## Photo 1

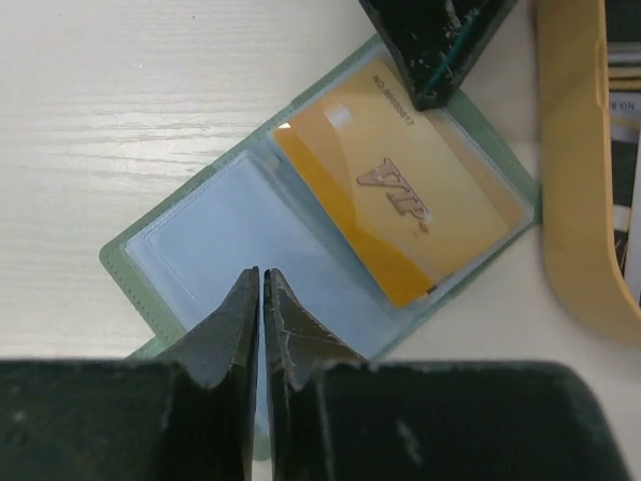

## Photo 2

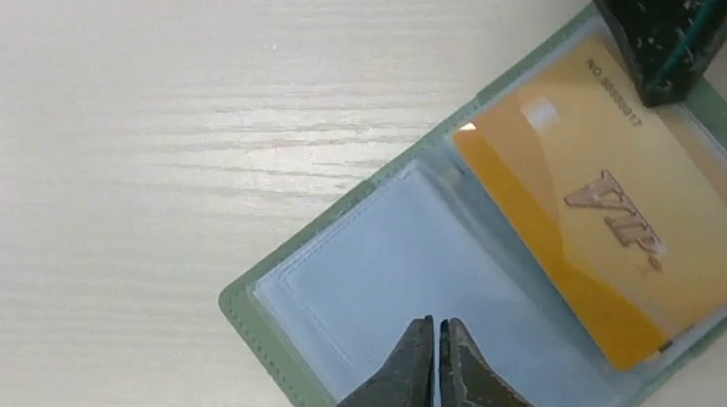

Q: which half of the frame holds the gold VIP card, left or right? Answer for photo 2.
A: right
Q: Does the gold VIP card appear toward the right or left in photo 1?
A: right
